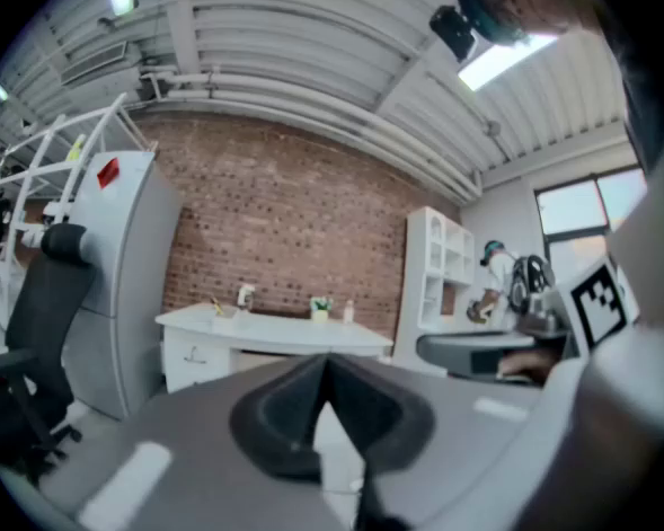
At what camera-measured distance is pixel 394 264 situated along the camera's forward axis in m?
1.679

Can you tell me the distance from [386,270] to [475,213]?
1816mm

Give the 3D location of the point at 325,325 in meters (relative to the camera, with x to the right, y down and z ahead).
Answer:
(-0.043, 0.399, 1.090)

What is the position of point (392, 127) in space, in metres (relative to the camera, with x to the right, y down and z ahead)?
(0.584, -1.297, 1.311)

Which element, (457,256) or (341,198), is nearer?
(341,198)

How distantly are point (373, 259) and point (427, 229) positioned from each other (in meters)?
0.597

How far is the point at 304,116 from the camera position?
4.195 feet

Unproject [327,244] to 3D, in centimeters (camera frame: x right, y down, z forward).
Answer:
(-3.8, -18.2, 142.8)

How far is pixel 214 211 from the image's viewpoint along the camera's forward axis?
1.112m

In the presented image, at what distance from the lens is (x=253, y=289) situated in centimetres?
107.9

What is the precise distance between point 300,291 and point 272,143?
135.9 cm

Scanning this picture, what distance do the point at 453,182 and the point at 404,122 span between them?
3.183ft

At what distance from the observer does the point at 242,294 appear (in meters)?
1.030

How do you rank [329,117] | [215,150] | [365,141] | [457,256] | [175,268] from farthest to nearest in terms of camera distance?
[457,256] > [365,141] > [329,117] > [215,150] > [175,268]

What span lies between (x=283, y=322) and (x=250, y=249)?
2.003 feet

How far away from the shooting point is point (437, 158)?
1512mm

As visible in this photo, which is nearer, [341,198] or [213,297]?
[213,297]

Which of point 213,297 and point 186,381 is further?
point 213,297

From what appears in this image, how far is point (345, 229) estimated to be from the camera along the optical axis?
150.3 cm

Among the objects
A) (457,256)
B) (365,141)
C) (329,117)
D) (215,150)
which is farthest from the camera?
(457,256)

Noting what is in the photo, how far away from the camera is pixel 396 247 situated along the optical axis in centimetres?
170.8

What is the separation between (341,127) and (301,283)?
1.521 m

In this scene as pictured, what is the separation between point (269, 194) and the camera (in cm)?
128.0
